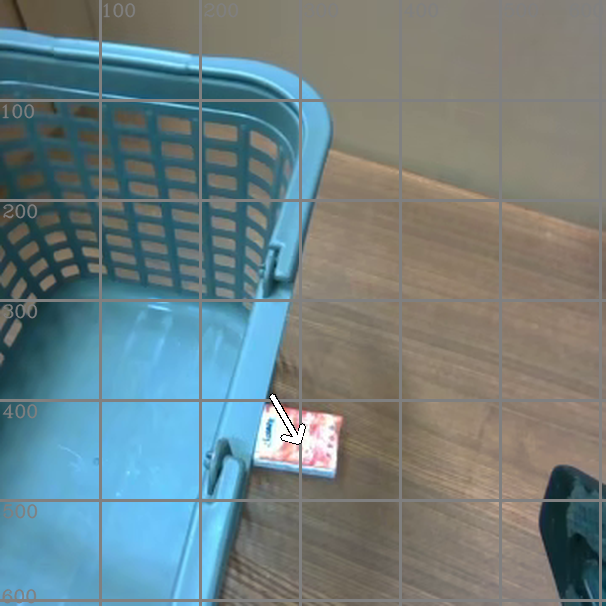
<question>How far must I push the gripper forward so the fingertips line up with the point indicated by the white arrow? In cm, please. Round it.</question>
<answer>30 centimetres</answer>
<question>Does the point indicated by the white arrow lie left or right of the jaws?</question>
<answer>right</answer>
